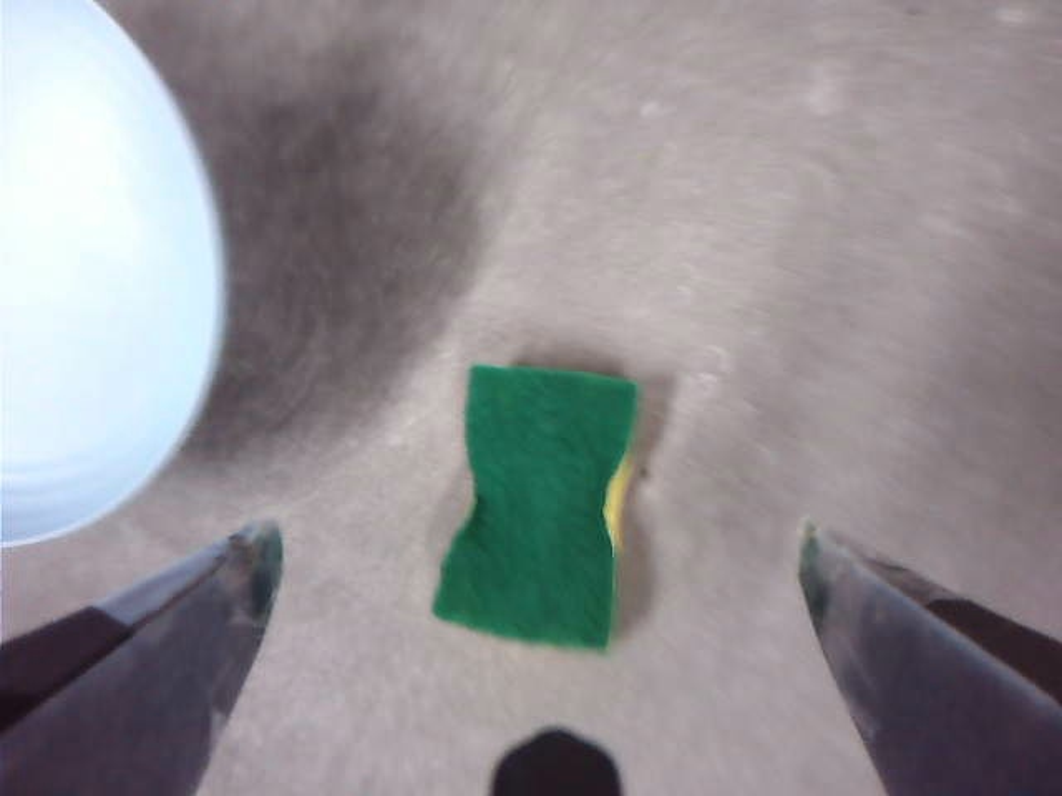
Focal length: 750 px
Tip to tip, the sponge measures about 4 in.
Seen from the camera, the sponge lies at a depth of 11 in.
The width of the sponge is 2 in.
